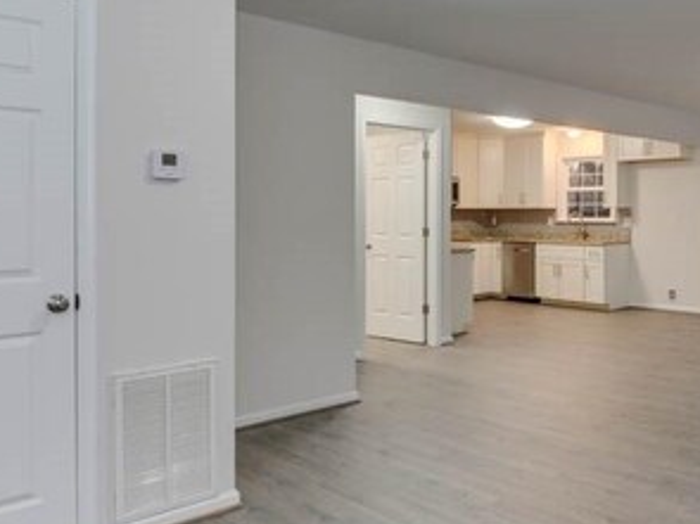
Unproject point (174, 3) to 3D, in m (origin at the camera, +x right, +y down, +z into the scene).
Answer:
(-0.70, -1.07, 3.16)

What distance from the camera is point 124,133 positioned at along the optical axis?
10.1 feet

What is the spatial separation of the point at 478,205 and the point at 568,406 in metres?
6.28

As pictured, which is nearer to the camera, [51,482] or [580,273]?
[51,482]

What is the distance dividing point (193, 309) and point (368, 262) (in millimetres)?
4372

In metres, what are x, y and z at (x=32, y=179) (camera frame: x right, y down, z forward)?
(-1.11, -0.31, 2.92)

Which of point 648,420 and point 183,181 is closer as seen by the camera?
point 183,181

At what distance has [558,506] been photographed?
10.4 ft

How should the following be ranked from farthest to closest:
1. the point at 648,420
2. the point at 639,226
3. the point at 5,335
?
the point at 639,226
the point at 648,420
the point at 5,335

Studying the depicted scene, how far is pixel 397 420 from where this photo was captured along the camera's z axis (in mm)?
4622

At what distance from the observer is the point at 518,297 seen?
405 inches

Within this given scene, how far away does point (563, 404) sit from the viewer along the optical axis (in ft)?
15.7

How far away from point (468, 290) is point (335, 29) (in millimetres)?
3741

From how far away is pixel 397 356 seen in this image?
259 inches

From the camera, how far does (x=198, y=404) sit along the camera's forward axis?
3318 mm

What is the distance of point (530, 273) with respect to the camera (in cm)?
1014

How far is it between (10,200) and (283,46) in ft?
7.19

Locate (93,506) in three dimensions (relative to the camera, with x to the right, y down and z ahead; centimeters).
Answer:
(-93, 91, 309)

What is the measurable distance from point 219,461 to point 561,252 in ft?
22.9

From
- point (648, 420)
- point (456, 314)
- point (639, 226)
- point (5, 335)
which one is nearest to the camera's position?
point (5, 335)

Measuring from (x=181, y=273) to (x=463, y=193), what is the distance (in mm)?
7958

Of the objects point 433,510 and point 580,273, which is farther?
point 580,273

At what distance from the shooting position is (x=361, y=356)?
262 inches
